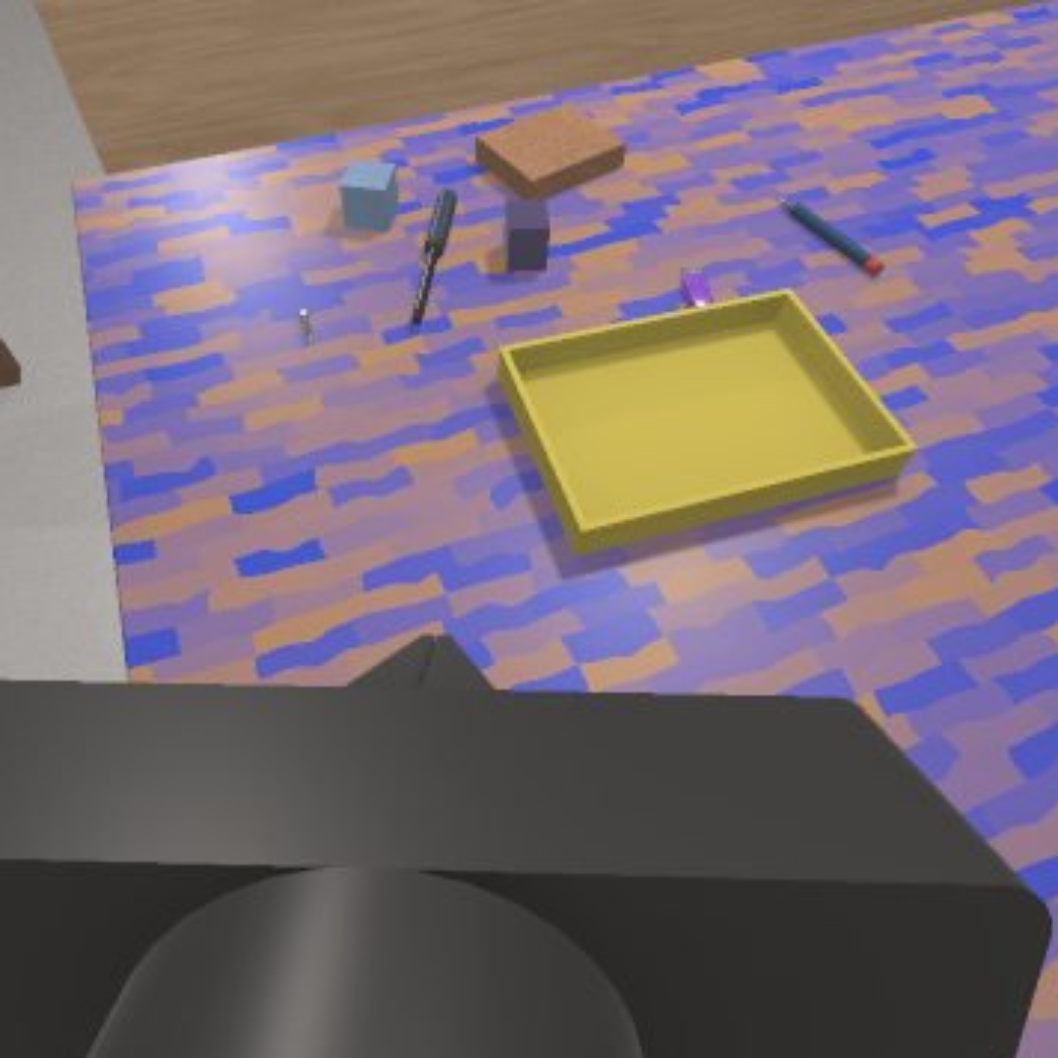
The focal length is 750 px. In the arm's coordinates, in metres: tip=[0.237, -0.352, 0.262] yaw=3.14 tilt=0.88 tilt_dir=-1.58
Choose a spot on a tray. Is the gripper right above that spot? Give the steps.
Tray: at (696, 417)
Going straight down, the gripper lands at: (451, 844)
Offset right in the picture ~ 0.150 m
Offset up in the picture ~ 0.262 m
Picture right, in the arm's axes = (cos(yaw), sin(yaw)) = (cos(3.14), sin(3.14)) = (-1.000, 0.002)
Picture up, in the arm's axes = (-sin(yaw), cos(yaw)) = (-0.002, -1.000)
Move = offset right * picture right + offset up * picture up = 0.150 * (-1.000, 0.002) + 0.262 * (-0.002, -1.000) = (-0.151, -0.262) m
Goal = tip + move = (0.237, -0.352) + (-0.151, -0.262) = (0.086, -0.614) m
Distance to move = sqrt((-0.151)**2 + (-0.262)**2) = 0.302 m
Lined up (within 0.02 m)? 0.302 >= 0.02, so no
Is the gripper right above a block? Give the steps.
Block: at (527, 233)
Going straight down, the gripper lands at: (451, 844)
Offset right in the picture ~ 0.041 m
Offset up in the picture ~ 0.411 m
Picture right, in the arm's axes = (cos(yaw), sin(yaw)) = (cos(3.14), sin(3.14)) = (-1.000, 0.002)
Picture up, in the arm's axes = (-sin(yaw), cos(yaw)) = (-0.002, -1.000)
Move = offset right * picture right + offset up * picture up = 0.041 * (-1.000, 0.002) + 0.411 * (-0.002, -1.000) = (-0.042, -0.411) m
Goal = tip + move = (0.237, -0.352) + (-0.042, -0.411) = (0.195, -0.763) m
Distance to move = sqrt((-0.042)**2 + (-0.411)**2) = 0.413 m
Lined up (within 0.02 m)? 0.413 >= 0.02, so no
